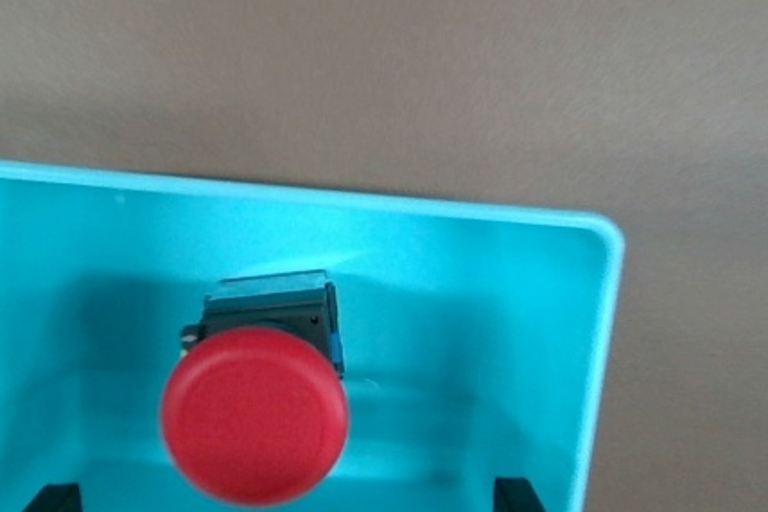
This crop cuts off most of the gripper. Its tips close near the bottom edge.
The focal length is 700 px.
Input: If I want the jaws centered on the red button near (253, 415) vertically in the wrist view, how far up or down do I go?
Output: up by 1.1 inches
